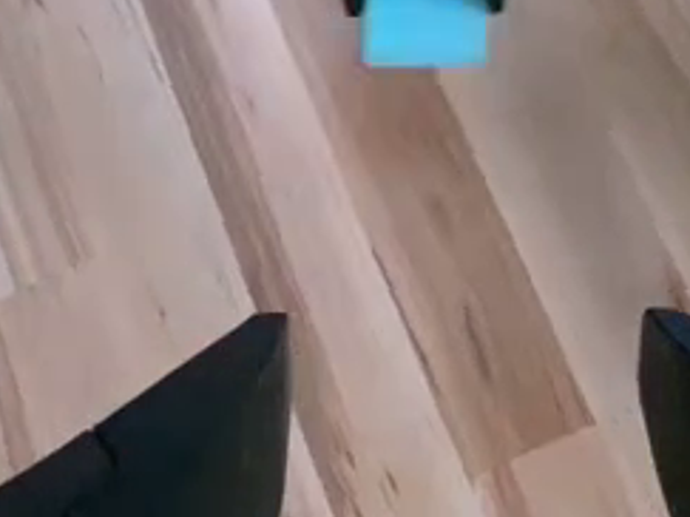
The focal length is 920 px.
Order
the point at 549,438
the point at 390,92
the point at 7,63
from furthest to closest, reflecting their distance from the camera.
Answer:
the point at 7,63 > the point at 390,92 > the point at 549,438

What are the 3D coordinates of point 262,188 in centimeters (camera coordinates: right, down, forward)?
(-2.8, -2.5, 32.2)

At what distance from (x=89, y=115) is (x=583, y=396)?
200mm

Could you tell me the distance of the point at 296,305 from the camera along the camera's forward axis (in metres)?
0.32

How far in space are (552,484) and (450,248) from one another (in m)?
0.08

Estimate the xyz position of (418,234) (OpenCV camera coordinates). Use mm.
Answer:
(25, -8, 310)

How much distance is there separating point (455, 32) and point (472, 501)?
0.15 meters

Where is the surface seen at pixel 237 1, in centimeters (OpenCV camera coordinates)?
(-3.9, -9.4, 33.3)

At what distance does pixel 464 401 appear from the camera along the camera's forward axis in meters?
0.30

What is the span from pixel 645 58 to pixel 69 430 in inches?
9.20

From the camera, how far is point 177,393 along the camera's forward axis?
8.5cm

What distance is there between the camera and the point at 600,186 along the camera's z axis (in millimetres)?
300

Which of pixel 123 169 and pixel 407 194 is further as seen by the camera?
pixel 123 169

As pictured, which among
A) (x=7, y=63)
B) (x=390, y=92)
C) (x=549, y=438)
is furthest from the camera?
(x=7, y=63)

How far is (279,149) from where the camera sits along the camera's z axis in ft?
1.06

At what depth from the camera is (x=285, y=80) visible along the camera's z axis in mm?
325

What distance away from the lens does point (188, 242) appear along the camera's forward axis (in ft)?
1.06

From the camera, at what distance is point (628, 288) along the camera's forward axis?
0.967 ft

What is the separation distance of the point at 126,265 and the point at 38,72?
0.08 m

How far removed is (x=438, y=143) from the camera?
1.024ft

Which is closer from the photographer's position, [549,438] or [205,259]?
[549,438]

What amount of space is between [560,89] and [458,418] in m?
0.12

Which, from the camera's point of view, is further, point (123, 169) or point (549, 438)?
point (123, 169)
